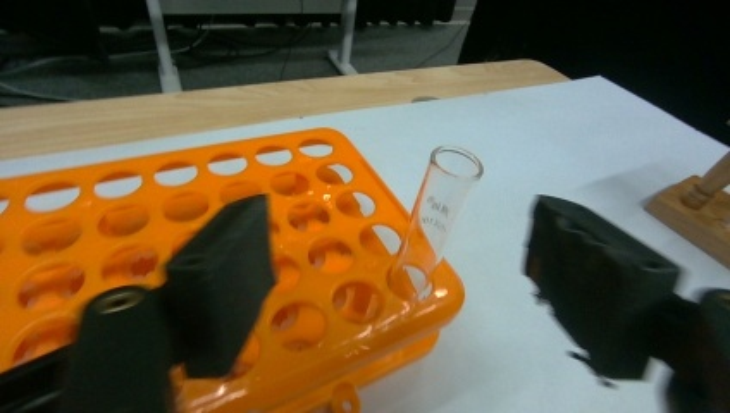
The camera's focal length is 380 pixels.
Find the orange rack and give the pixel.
(x=173, y=214)
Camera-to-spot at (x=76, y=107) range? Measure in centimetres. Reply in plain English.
Around 29.6 centimetres.
